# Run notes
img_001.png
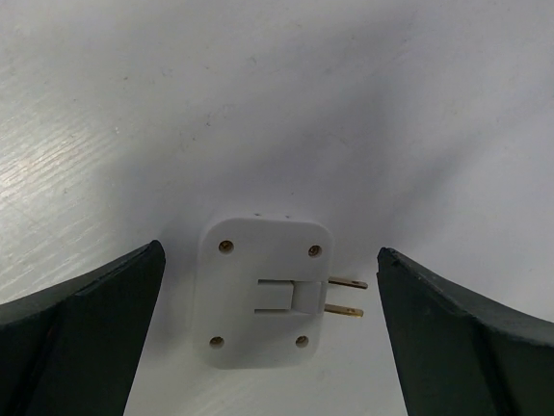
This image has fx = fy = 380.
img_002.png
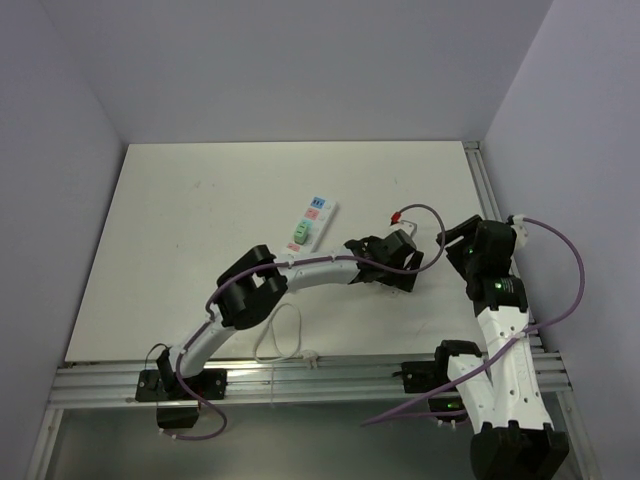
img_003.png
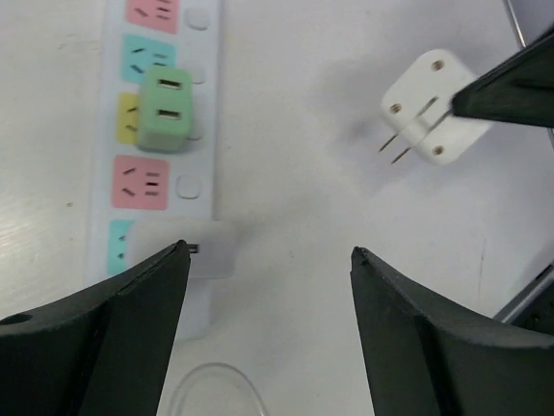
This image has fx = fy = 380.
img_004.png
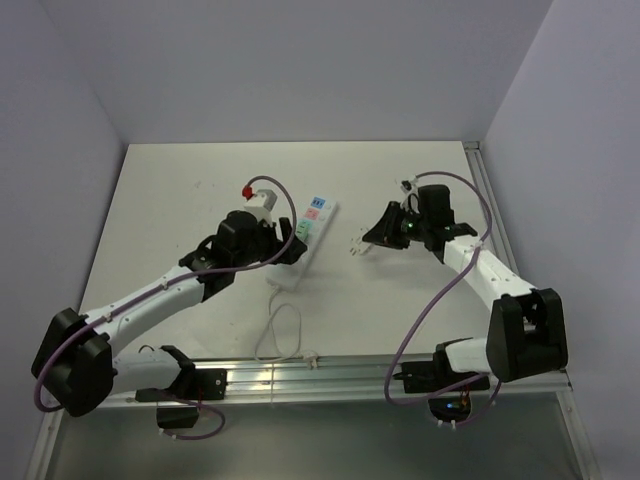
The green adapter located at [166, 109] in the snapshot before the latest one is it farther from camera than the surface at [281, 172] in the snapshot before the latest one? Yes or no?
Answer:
No.
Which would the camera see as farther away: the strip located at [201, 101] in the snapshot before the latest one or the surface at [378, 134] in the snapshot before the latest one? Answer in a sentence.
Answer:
The surface at [378, 134] in the snapshot before the latest one is more distant.
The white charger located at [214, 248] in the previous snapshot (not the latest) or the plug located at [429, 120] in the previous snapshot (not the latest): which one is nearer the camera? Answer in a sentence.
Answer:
The white charger is in front.
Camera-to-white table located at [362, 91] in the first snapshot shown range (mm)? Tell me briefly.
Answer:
About 156 millimeters from the camera.
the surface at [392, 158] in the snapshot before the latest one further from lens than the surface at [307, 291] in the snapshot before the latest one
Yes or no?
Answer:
Yes.
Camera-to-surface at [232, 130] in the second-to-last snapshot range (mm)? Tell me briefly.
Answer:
Looks like 311 millimeters.
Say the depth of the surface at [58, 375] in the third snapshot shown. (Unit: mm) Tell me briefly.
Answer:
Approximately 65 millimeters.
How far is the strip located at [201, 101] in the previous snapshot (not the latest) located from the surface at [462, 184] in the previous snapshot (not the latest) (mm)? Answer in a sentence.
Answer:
I get 321 millimeters.
